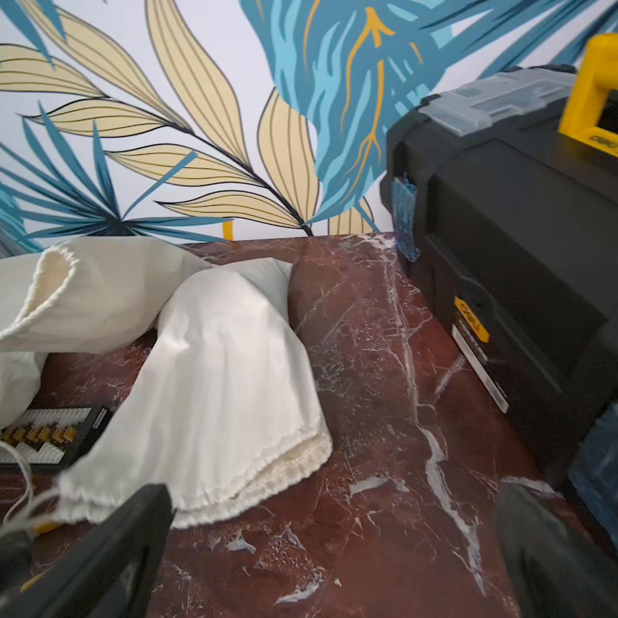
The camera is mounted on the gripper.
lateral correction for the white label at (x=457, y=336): right
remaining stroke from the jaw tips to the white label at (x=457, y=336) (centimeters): 23.1
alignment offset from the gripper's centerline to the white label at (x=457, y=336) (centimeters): 12.3 right / 9.1 down
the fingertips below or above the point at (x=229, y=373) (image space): below
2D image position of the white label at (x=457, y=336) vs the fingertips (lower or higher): higher
